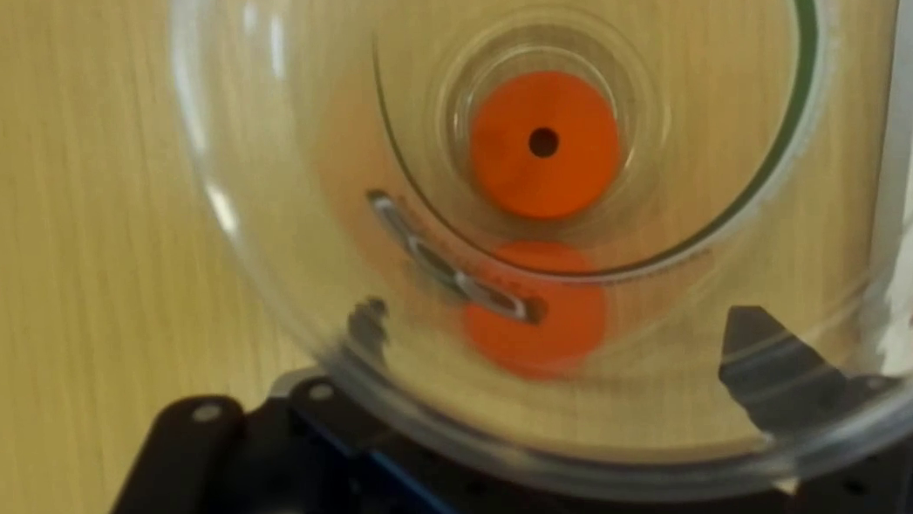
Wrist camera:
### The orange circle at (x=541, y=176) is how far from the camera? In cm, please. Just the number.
15.8

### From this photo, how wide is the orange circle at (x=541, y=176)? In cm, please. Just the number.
3.6

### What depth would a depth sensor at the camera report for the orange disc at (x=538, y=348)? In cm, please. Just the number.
17.0

